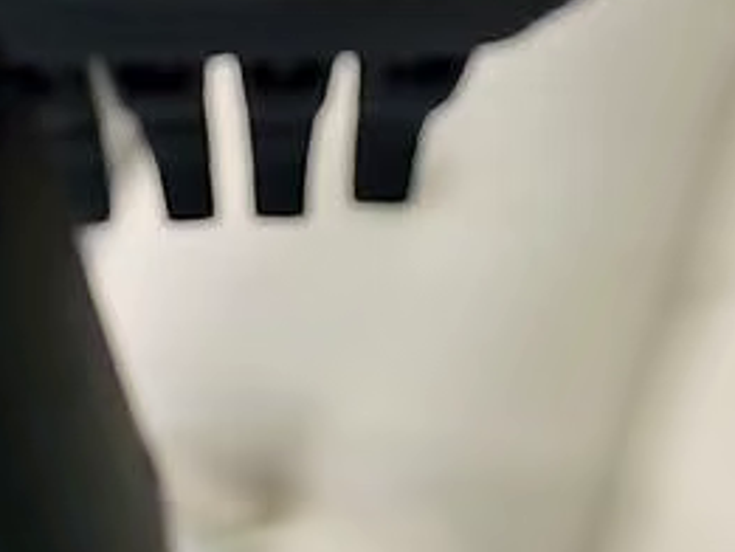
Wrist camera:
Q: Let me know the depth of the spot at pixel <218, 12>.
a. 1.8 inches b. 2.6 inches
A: b.
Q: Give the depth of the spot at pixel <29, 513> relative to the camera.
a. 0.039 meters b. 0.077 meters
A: b.
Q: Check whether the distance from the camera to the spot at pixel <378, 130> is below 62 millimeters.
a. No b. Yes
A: a.
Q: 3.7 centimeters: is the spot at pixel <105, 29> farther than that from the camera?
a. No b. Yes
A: b.
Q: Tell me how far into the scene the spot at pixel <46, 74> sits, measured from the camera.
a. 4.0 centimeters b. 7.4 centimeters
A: b.
